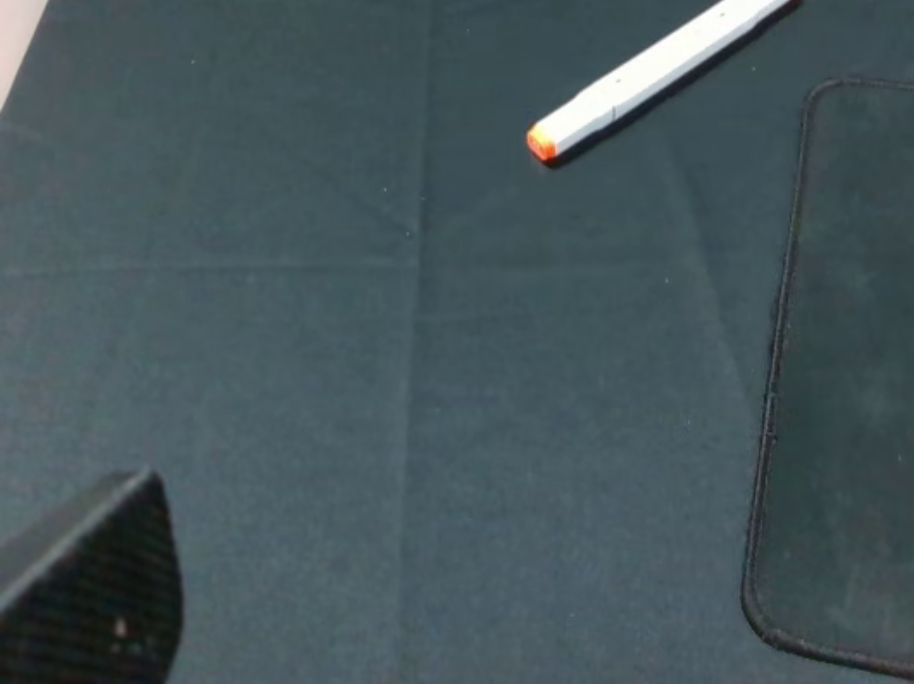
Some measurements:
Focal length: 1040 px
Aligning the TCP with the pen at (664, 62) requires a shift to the right.
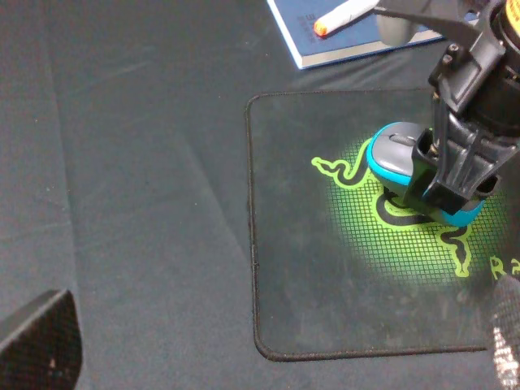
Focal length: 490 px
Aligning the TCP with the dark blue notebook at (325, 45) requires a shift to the right.
